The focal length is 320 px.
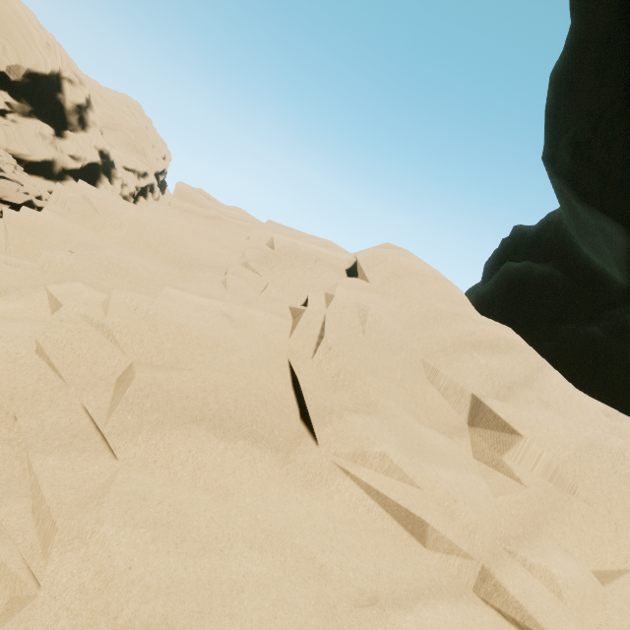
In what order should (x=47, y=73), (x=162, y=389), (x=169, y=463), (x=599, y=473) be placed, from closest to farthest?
(x=169, y=463), (x=162, y=389), (x=599, y=473), (x=47, y=73)

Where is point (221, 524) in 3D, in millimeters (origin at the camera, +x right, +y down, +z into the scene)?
(-500, 1124, 1692)

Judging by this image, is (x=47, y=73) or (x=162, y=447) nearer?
(x=162, y=447)

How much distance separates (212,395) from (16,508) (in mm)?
1101

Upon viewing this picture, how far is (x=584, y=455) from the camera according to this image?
2.73 m

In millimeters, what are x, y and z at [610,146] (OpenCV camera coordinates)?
(6896, -3936, 7344)

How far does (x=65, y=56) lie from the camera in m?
25.6

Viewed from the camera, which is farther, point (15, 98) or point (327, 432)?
point (15, 98)

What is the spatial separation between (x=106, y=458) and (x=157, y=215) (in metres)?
4.49

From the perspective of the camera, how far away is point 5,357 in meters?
2.01

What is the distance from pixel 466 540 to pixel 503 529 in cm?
43

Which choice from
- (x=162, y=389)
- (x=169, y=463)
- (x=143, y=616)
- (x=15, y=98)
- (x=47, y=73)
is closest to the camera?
(x=143, y=616)

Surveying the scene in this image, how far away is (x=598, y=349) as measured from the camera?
9.14 metres

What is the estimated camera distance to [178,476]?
182cm

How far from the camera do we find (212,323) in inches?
112

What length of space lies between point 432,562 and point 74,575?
79.2 inches

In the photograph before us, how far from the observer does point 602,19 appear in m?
8.19

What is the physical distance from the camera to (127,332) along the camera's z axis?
2.33 meters

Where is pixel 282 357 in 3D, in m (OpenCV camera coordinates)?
(-0.31, 0.41, 3.01)

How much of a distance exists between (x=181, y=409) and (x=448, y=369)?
2708mm

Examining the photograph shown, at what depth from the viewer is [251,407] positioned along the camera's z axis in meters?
2.26

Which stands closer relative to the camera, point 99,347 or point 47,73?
point 99,347

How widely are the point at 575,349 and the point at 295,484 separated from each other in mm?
11095
